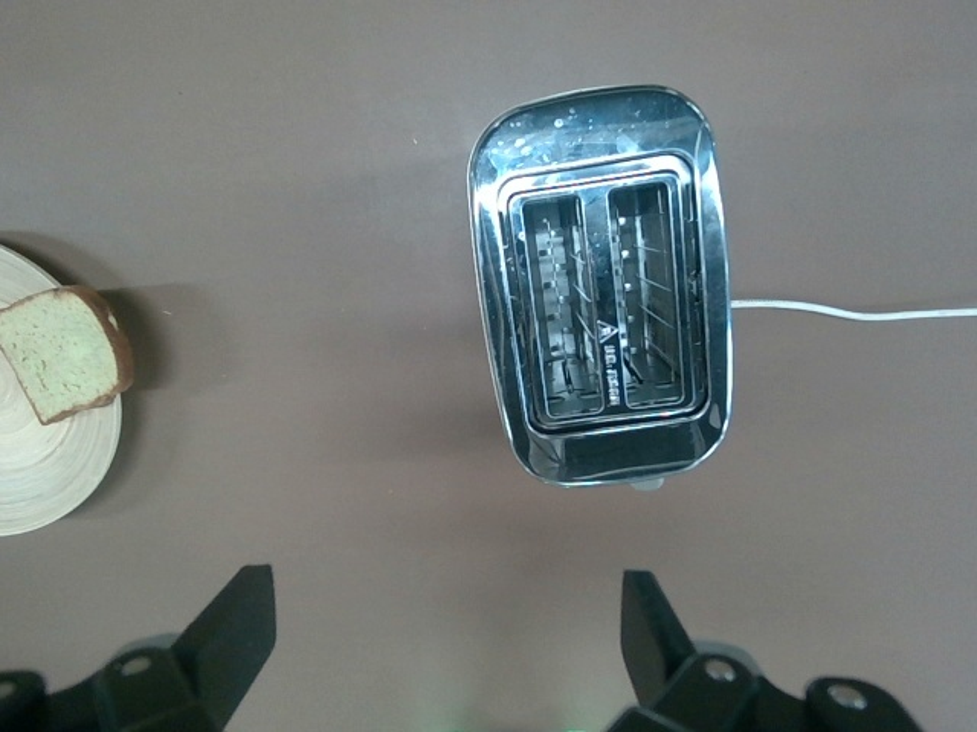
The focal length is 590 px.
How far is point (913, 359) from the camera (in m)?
0.552
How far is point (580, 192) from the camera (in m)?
0.355
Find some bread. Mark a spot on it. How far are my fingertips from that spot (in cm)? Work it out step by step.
Where the fingertips would meet: pixel (453, 583), depth ≈ 16.4 cm
Bread: pixel (66, 349), depth ≈ 52.5 cm
Forward = object depth - fingertip depth = 52.5 - 16.4 = 36.1 cm
Right of the fingertips ≈ -37.2 cm
Down from the fingertips ≈ -7.6 cm
Straight-line distance = √(forward² + right² + down²) = √(36.1² + (-37.2)² + (-7.6)²) = 52.4 cm
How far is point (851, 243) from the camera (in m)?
0.530
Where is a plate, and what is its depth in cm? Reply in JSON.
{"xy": [52, 465], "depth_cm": 59.5}
